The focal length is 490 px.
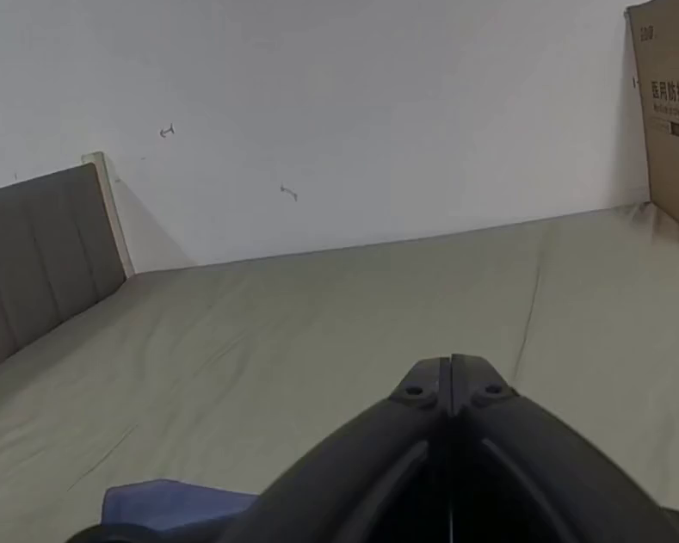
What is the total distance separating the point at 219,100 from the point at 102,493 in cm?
100.4

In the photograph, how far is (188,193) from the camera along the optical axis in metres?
1.356

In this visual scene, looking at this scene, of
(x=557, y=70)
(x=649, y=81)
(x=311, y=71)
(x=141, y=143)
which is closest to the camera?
(x=649, y=81)

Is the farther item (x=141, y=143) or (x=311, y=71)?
(x=141, y=143)

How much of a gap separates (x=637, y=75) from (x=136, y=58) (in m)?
1.359

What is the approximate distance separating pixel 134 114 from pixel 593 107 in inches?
49.51

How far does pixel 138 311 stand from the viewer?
1128 mm

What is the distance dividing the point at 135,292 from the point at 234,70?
64.7 centimetres

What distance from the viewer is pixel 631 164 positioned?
1.043 m

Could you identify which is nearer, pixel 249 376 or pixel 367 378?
pixel 367 378

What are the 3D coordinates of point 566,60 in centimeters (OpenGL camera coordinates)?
(53.3, 49.2, -99.0)

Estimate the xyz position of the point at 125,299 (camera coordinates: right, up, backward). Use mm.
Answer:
(-570, -93, -1250)

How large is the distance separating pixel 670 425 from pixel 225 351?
2.222ft

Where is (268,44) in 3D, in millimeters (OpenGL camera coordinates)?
(-201, 562, -1149)

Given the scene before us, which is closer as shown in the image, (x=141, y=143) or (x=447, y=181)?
(x=447, y=181)

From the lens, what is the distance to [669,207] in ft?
3.040

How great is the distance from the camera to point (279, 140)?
123.5 centimetres

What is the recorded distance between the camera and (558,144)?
1.070m

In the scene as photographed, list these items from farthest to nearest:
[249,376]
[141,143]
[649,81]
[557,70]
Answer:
[141,143] → [557,70] → [649,81] → [249,376]

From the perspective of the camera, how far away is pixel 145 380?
2.592ft

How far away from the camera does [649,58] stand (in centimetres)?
85.1

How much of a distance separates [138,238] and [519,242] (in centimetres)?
110.5

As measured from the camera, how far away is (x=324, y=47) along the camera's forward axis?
111.9cm
